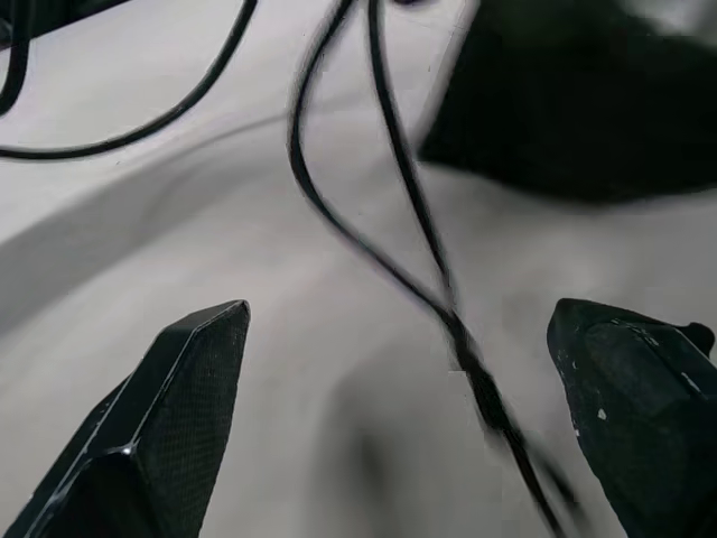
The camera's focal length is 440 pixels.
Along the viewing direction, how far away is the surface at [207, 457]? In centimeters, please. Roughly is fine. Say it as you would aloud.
seven centimetres
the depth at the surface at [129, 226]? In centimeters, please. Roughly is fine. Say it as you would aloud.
twenty centimetres
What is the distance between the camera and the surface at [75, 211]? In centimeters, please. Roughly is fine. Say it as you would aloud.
twenty-two centimetres
